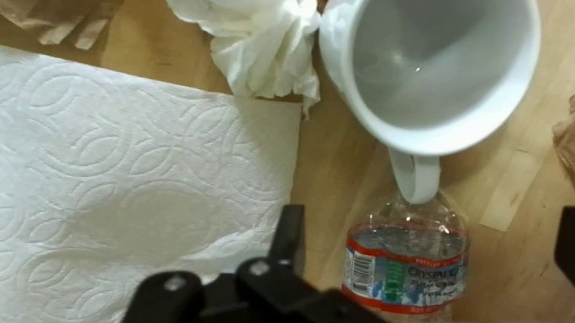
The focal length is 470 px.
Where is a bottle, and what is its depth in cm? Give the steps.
Position in the image: (407, 243)
Edges: (347, 254), (467, 266)
Size in pixels = sqrt((467 - 347)**2 + (266 - 254)**2) = 121 px
Physical size ~ 7.3 cm
Depth = focal length * physical size / size in pixels = 470 * 7.3 / 121 = 28.4 cm
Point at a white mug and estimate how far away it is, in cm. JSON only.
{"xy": [430, 24], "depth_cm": 25.4}
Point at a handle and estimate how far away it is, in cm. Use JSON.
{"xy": [416, 170], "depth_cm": 22.1}
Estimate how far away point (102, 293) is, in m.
0.288
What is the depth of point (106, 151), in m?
0.247
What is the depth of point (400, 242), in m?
0.273
